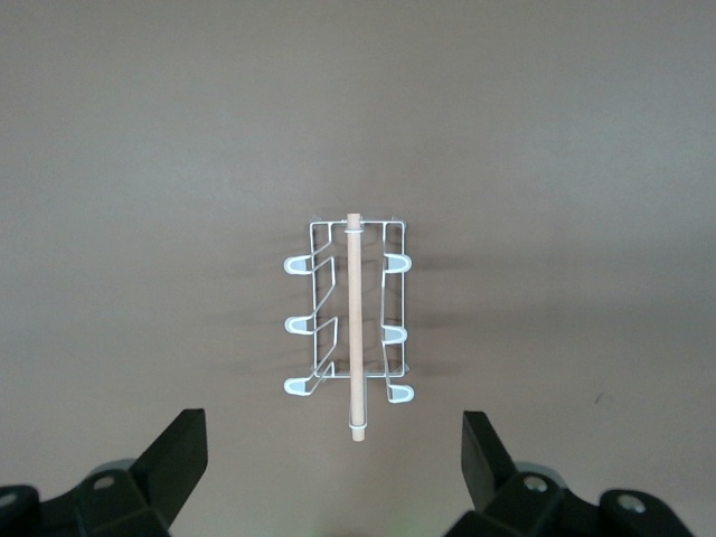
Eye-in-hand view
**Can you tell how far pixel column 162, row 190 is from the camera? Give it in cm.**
The camera is 61.9 cm from pixel column 162, row 190.

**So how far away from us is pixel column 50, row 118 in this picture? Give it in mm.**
About 606 mm from the camera.

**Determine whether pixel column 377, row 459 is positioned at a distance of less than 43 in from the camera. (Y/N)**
Y

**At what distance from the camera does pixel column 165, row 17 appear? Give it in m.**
Roughly 0.585 m from the viewpoint.

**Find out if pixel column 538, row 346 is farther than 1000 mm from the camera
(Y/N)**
N

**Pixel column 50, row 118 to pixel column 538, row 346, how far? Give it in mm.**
775 mm

